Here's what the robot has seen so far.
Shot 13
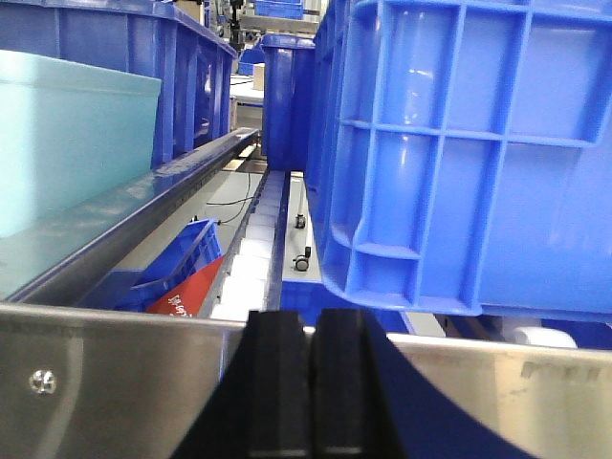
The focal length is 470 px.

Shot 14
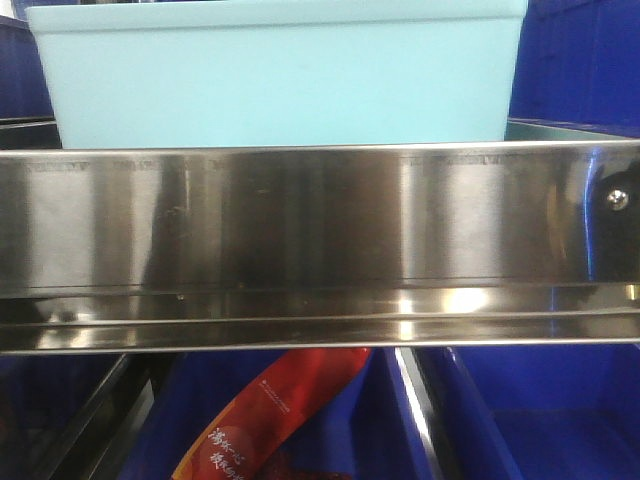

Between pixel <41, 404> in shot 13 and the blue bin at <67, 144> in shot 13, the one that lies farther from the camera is the blue bin at <67, 144> in shot 13.
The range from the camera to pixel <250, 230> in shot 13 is 397 mm.
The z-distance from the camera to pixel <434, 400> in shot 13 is 83 mm.
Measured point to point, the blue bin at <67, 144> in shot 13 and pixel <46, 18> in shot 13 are 230 mm apart.
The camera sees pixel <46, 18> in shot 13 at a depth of 460 mm.
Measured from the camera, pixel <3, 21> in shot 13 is 446 mm away.
